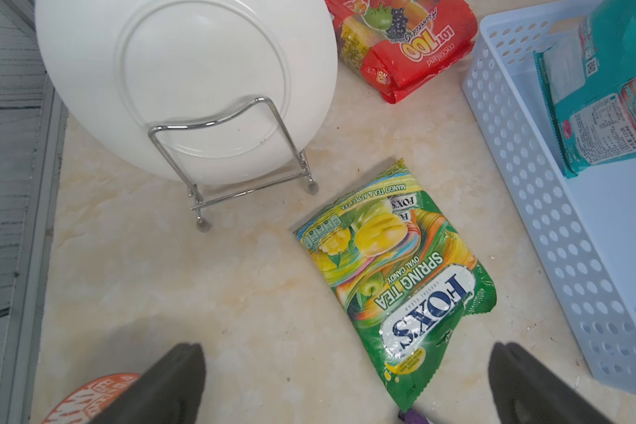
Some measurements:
fingertip distance (the red bag at pixel (405, 25)) = 33 centimetres
